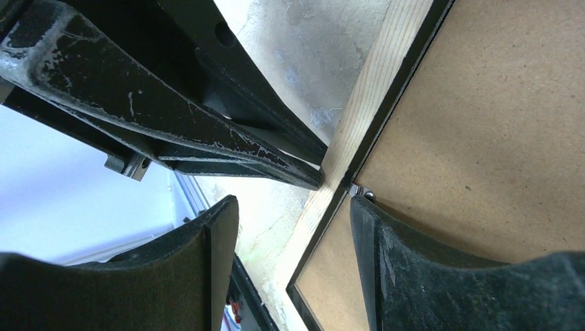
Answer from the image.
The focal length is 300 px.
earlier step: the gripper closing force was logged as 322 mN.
The small metal clip @ (359, 191) is how far from the camera in m? -> The depth of the small metal clip @ (359, 191) is 0.149 m.
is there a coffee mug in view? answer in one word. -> no
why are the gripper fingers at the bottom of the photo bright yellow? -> they aren't yellow, the gripper fingers are black.
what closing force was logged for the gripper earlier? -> 322 mN
Which of the spot at (352, 209) and the spot at (324, 133) is at the front, depth-wise? -> When the spot at (352, 209) and the spot at (324, 133) are compared by distance to the camera, the closer is the spot at (352, 209).
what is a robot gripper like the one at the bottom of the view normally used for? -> grasping and holding objects
